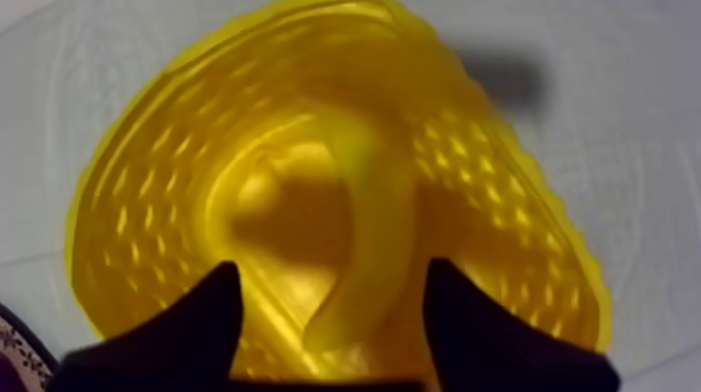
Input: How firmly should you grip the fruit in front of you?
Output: Gently, so it doesn't bruise
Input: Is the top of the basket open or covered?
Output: The top of the basket is open.
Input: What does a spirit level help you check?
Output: Whether a surface is level
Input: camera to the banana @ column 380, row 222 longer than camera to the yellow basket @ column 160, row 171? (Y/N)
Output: Y
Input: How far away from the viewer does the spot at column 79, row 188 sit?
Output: 15.5 centimetres
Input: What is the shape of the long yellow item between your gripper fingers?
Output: It is long and gently curved.
